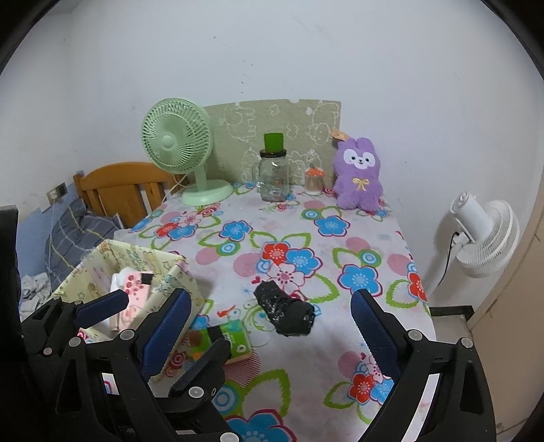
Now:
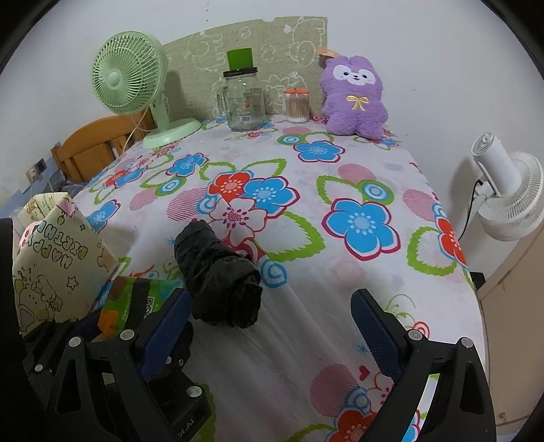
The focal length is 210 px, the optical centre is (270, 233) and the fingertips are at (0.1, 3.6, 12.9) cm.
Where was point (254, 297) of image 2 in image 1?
[312, 319]
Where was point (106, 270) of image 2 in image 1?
[198, 308]
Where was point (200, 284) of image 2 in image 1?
[279, 315]
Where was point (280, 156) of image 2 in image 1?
[306, 230]
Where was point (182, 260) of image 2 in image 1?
[265, 303]
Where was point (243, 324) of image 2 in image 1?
[306, 333]
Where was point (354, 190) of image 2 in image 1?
[356, 258]
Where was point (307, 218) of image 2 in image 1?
[328, 277]
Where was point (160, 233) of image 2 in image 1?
[234, 284]
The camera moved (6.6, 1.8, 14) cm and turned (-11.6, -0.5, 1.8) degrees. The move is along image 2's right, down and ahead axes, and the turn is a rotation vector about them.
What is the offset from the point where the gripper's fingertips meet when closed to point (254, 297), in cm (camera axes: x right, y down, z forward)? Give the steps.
Match in image 1: (312, 319)
Lens distortion: too large to triangulate
Depth by eye ~ 11.6 cm
Right of the camera ~ -0.9 cm
Down from the camera ~ 3.7 cm
From the fingertips = (right, down, depth) - fingertips = (-0.9, 3.7, 11.6) - (0.1, 3.6, 12.9) = (-1.0, 0.1, -1.3) cm
Is that point where the fingertips would close? yes
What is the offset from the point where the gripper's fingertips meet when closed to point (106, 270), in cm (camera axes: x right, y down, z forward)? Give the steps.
Match in image 1: (198, 308)
Lens distortion: too large to triangulate
Depth by eye ~ 16.3 cm
Right of the camera ~ -16.7 cm
Down from the camera ~ 3.8 cm
From the fingertips = (right, down, depth) - fingertips = (-16.7, 3.8, 16.3) - (0.1, 3.6, 12.9) = (-16.8, 0.2, 3.4) cm
Is that point where the fingertips would close? no
